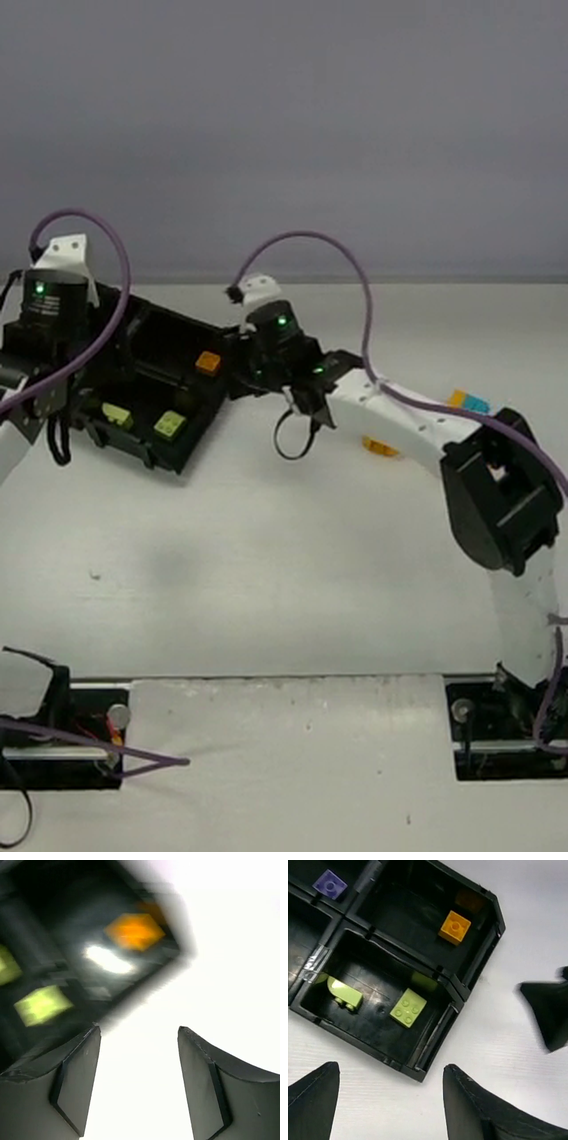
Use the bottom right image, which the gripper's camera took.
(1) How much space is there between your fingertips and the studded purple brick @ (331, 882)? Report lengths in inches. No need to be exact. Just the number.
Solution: 13
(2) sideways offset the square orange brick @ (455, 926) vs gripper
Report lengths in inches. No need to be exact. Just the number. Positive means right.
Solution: 3
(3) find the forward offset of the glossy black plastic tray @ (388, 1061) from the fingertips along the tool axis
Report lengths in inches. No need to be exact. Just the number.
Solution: 4
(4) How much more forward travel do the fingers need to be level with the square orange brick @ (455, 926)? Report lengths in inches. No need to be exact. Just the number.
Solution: 12
